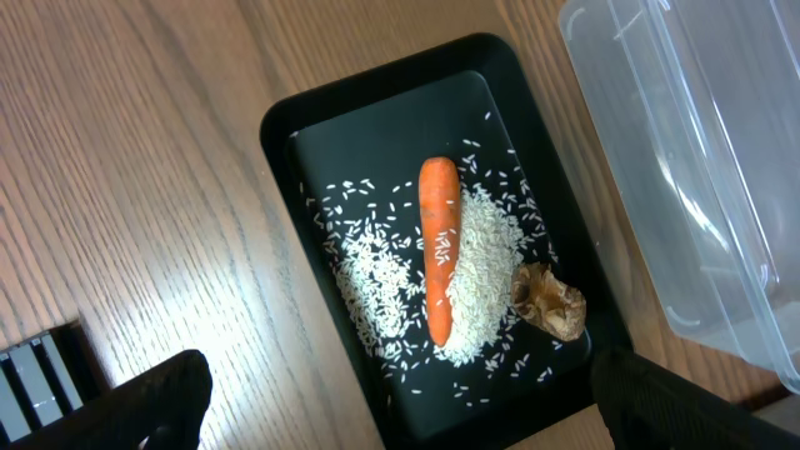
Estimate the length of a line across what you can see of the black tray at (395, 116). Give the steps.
Real size: about 19.6 cm
Edge pixels: (326, 300), (574, 199)
Apparent size = sqrt((574 - 326)^2 + (300 - 199)^2) = 268 px
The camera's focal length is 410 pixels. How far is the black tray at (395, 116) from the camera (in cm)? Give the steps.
Depth = focal length * real size / apparent size = 410 * 19.6 / 268 = 30.0 cm
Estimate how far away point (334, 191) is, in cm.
30.4
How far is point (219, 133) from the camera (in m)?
0.298
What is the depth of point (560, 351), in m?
0.320
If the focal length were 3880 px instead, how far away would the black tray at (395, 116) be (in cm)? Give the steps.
Depth = focal length * real size / apparent size = 3880 * 19.6 / 268 = 283.8 cm
